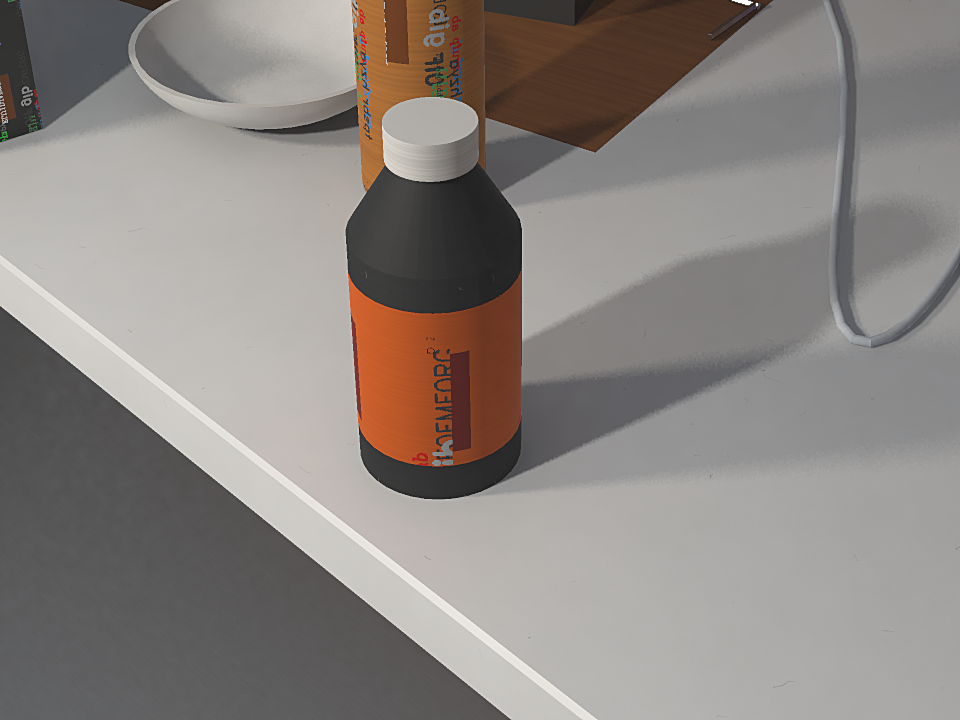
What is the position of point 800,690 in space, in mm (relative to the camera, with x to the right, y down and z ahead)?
(97, 100, 548)

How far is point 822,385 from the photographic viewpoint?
2.184 feet

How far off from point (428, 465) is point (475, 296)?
0.228 feet

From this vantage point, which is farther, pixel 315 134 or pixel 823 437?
pixel 315 134

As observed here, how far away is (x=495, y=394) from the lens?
600 millimetres

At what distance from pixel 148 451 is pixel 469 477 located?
1.223 metres

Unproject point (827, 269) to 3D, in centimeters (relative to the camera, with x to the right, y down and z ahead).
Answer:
(14.0, -3.6, 72.5)

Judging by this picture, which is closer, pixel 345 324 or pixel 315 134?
pixel 345 324

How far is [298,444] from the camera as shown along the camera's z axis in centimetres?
64.2

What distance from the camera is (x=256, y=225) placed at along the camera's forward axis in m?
0.756

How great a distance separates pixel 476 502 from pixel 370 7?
0.690ft

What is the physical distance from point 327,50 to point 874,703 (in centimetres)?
45.3

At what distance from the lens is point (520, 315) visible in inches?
23.60

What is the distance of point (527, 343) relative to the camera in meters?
0.688

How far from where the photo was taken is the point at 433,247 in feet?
1.842

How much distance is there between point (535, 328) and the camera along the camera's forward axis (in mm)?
696

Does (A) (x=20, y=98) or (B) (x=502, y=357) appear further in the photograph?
(A) (x=20, y=98)
